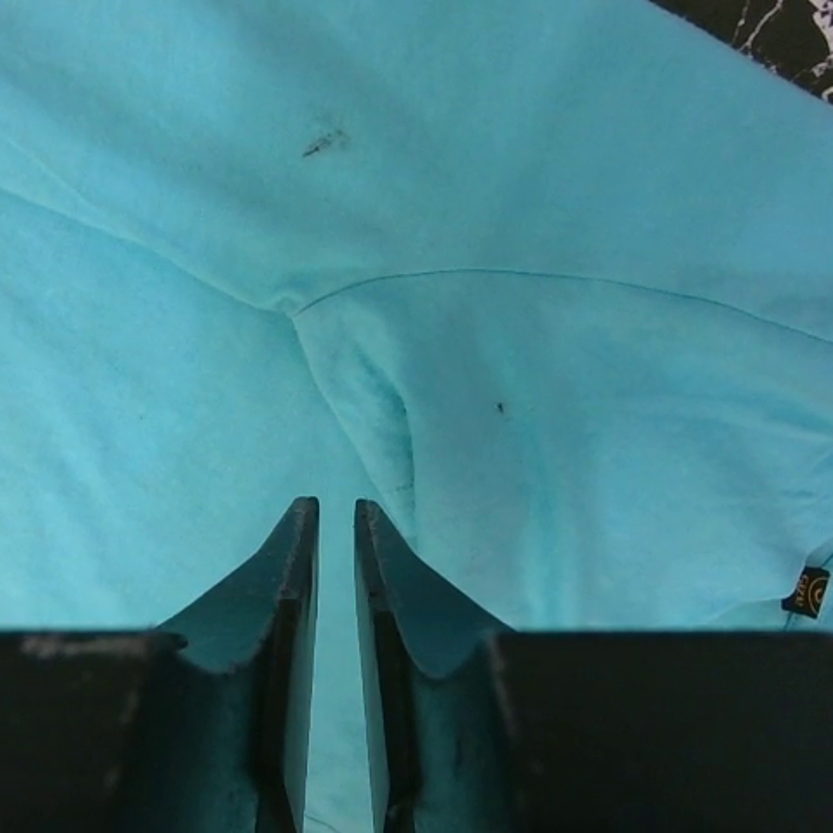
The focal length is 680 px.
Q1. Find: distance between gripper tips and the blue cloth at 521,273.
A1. 8.8 cm away.

